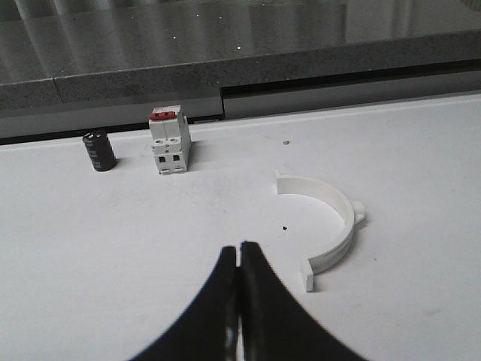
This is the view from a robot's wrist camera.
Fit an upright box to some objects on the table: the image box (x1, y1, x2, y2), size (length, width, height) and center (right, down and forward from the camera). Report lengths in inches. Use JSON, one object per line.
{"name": "white curved plastic part", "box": [275, 170, 365, 292], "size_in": [5.5, 2.8, 0.8], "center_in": [3.1, 1.5, 13.7]}

